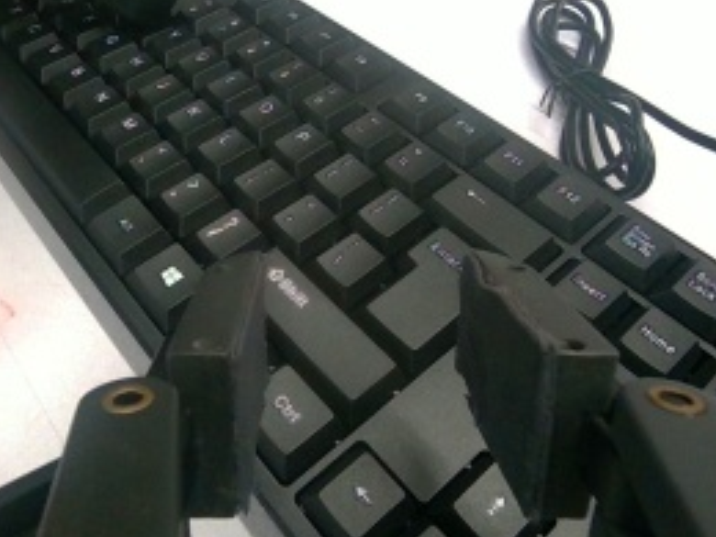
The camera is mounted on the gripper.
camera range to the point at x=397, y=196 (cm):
16.8
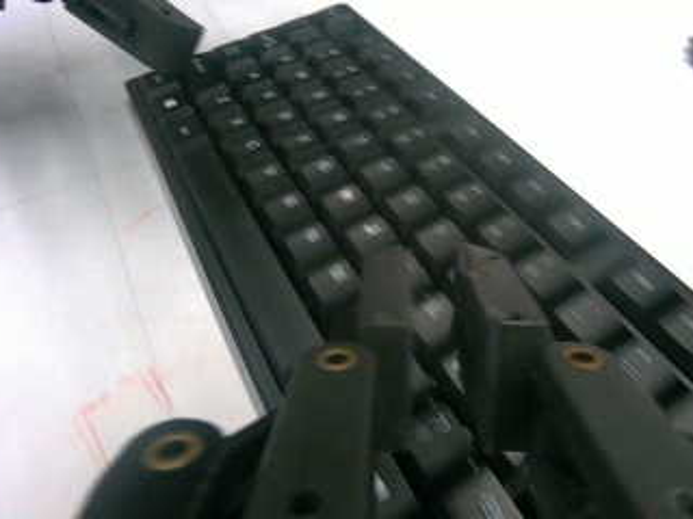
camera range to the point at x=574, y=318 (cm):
13.0
